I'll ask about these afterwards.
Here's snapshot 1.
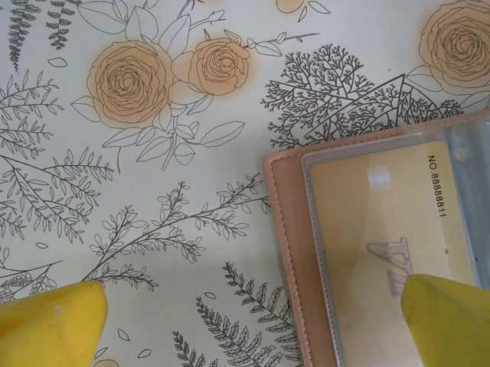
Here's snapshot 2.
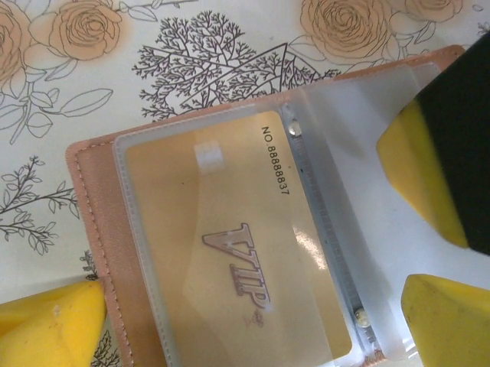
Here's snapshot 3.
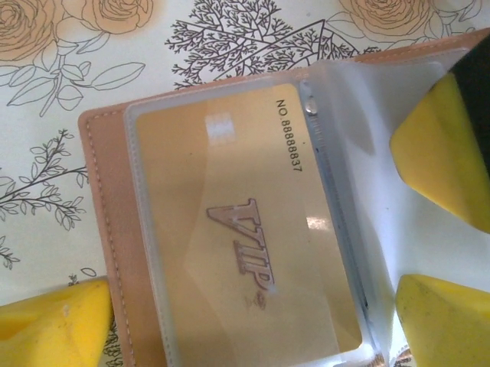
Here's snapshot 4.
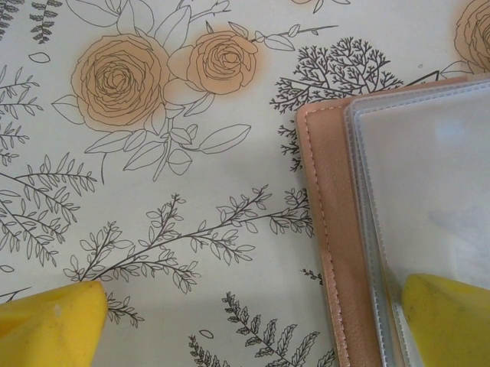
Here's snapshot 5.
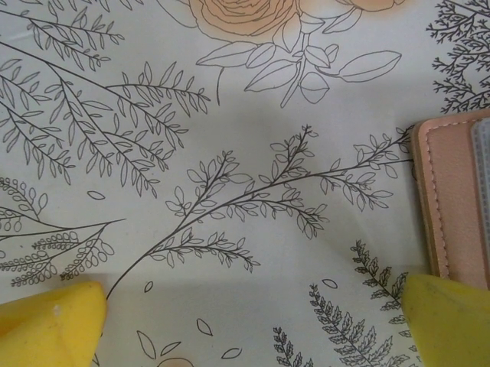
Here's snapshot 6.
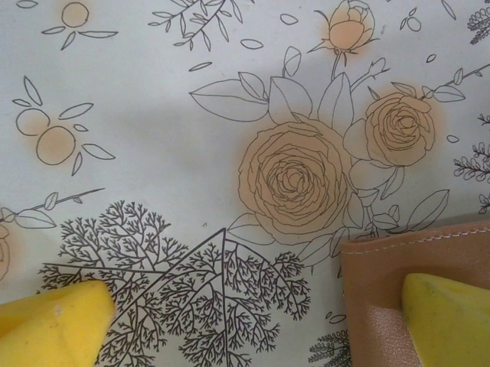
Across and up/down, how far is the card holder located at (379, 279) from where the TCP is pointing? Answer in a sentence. Go 4 cm right and 0 cm up.
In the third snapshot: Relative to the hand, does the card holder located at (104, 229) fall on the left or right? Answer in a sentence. It's left for the card holder located at (104, 229).
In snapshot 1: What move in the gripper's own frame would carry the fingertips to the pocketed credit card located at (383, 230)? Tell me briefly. Looks like 5 cm right, 0 cm up and 3 cm forward.
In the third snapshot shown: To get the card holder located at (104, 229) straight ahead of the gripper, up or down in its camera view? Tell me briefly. In the picture, up.
